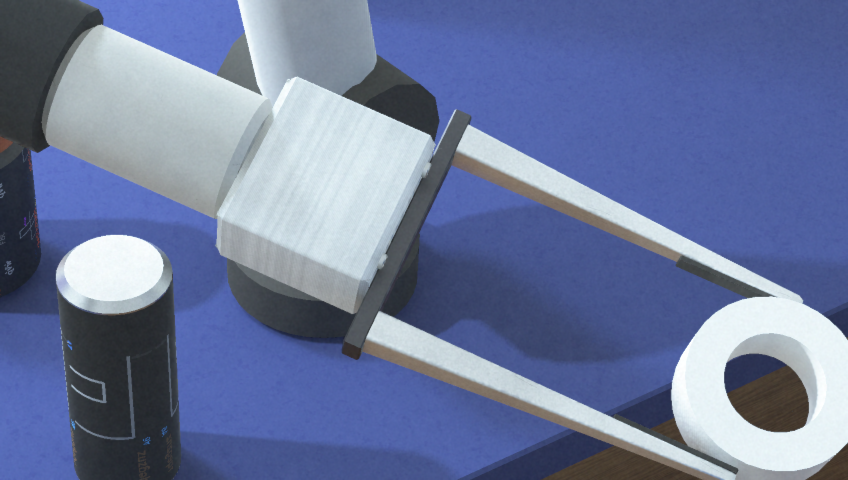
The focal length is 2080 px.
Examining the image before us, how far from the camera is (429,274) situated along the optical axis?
115.5 centimetres

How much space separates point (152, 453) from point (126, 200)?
0.230 metres

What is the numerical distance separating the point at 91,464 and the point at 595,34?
1.602ft

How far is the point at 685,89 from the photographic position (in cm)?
129.3

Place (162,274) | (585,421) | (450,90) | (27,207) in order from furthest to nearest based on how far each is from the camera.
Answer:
(450,90)
(27,207)
(162,274)
(585,421)

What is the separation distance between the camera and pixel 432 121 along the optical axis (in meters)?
1.067

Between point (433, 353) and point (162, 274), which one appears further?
point (162, 274)

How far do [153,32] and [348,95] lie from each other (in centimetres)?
32.3

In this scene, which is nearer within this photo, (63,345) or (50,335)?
(63,345)

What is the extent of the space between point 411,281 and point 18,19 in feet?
1.677

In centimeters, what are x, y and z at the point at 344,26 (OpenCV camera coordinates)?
(-3.8, -10.2, 99.7)

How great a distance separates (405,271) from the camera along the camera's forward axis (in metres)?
1.110

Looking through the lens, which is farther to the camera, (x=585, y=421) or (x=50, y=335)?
(x=50, y=335)

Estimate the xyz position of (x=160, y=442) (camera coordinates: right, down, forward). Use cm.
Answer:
(-12.7, 9.8, 100.1)

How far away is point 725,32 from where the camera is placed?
1.341 metres

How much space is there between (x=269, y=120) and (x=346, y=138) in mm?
25

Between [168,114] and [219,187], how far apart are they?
27mm

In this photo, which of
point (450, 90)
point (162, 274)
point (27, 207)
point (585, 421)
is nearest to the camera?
point (585, 421)

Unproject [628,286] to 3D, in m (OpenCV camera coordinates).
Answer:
(0.114, 0.026, 1.155)

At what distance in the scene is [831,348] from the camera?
0.640 metres

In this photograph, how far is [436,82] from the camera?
128.7cm

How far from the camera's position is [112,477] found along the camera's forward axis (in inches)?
39.59

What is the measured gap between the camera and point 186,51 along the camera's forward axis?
4.262 feet
